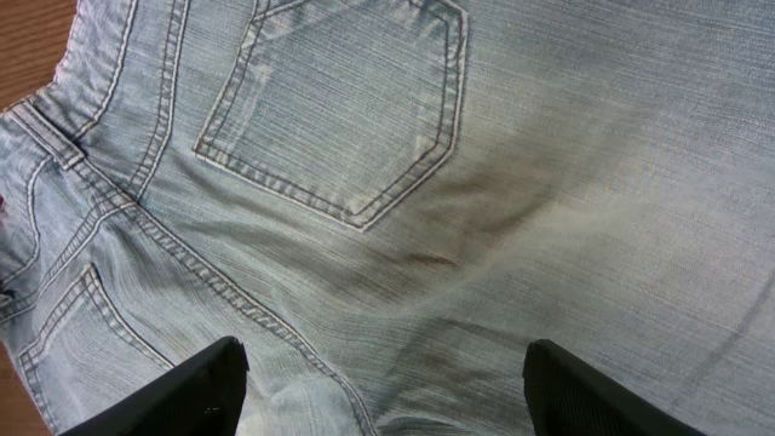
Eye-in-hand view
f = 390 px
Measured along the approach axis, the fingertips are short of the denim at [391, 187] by 128 mm.
